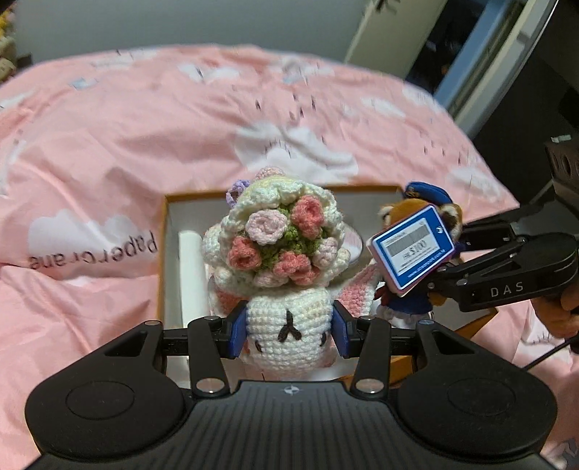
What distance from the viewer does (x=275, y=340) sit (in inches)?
4.58

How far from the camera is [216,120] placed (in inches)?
13.23

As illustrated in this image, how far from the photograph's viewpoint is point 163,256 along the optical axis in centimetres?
20.2

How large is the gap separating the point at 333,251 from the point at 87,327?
0.224 metres

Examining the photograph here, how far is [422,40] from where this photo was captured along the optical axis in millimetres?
1514

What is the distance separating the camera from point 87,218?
8.95 inches

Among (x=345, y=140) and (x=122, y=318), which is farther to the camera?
(x=345, y=140)

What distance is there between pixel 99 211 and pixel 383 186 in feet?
1.068

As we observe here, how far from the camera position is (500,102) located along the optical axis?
4.061ft

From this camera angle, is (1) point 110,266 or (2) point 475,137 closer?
(1) point 110,266

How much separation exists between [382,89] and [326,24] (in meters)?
1.133

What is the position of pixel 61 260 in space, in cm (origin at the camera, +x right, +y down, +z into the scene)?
(-22.9, 2.4, 20.0)

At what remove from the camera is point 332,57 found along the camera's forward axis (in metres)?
1.642

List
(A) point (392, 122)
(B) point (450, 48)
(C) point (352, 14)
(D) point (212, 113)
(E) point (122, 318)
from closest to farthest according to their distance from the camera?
(E) point (122, 318), (D) point (212, 113), (A) point (392, 122), (C) point (352, 14), (B) point (450, 48)

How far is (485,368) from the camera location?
0.053 meters

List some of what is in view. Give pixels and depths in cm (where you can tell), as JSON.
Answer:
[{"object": "bear", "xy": [406, 215]}, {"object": "door", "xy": [392, 25], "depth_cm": 132.6}, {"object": "white roll", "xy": [190, 268], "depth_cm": 24.9}, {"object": "open orange-rimmed box", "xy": [162, 249], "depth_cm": 20.4}, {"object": "white crochet bunny", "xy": [286, 261], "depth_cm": 11.5}, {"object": "pink bedspread", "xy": [108, 144], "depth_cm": 26.0}]

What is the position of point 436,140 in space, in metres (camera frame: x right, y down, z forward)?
(0.411, -0.268, 0.645)

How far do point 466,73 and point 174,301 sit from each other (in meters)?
3.014
